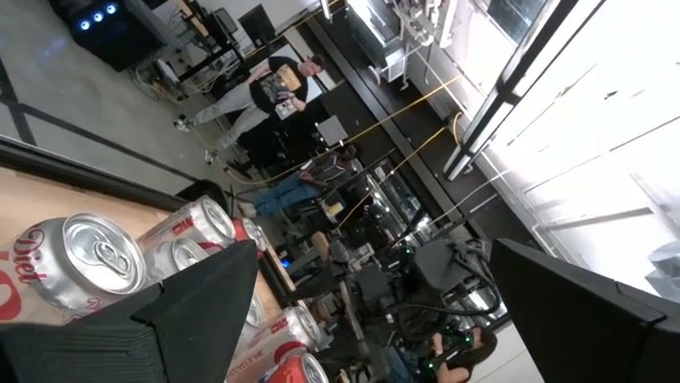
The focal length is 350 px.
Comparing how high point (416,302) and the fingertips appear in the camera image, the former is lower.
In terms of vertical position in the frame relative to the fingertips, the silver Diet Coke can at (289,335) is further down.
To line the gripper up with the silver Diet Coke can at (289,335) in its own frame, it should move 8 cm left and 27 cm down.
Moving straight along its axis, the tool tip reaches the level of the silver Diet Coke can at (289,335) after 26 cm.
